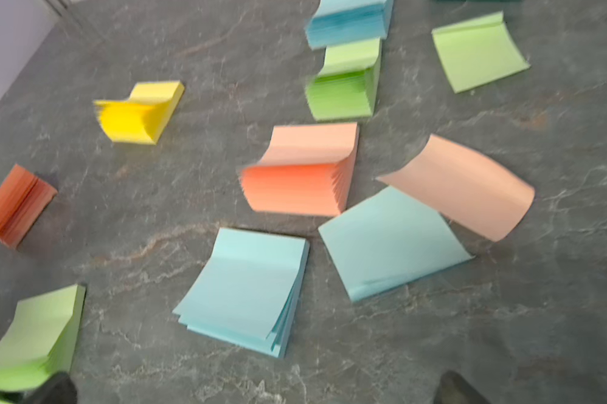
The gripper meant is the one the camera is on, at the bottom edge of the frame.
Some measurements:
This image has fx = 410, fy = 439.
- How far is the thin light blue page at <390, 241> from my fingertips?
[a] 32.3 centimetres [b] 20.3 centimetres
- [b]
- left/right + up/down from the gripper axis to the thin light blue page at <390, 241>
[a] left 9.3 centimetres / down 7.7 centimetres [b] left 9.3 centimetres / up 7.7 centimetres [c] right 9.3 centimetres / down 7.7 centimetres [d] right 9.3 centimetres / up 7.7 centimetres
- [c]
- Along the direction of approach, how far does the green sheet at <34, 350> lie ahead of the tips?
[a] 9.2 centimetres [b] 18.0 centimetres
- [b]
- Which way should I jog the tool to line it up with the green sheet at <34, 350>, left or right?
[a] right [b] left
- [b]
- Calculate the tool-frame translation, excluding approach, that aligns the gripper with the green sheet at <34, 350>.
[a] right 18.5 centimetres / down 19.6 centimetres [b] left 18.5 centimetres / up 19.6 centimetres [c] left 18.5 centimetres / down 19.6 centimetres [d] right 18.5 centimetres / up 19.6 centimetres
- [c]
